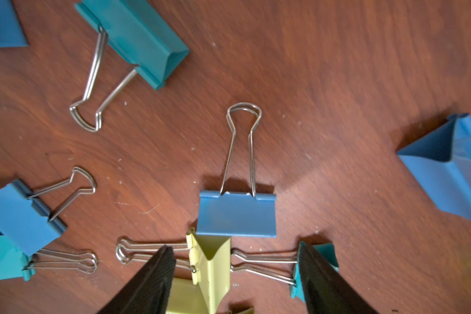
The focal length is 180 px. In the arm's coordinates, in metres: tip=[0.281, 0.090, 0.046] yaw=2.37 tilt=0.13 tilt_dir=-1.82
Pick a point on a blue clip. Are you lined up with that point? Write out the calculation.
Blue clip: at (232, 214)
Going straight down, the gripper lands at: (241, 231)
Error right in the picture ≈ -0.006 m
Error up in the picture ≈ 0.008 m
Picture right, in the arm's axes = (cos(yaw), sin(yaw)) = (cos(2.37), sin(2.37)) = (-0.717, 0.697)
Picture up, in the arm's axes = (-sin(yaw), cos(yaw)) = (-0.697, -0.717)
Move = error right × picture right + error up × picture up = -0.006 × (-0.717, 0.697) + 0.008 × (-0.697, -0.717) = (-0.001, -0.010) m
New position = tip + move = (0.281, 0.090) + (-0.001, -0.010) = (0.280, 0.080) m
Length of the move = √((-0.001)² + (-0.010)²) = 0.010 m
Lined up (within 0.02 m)? 0.010 < 0.02, so yes
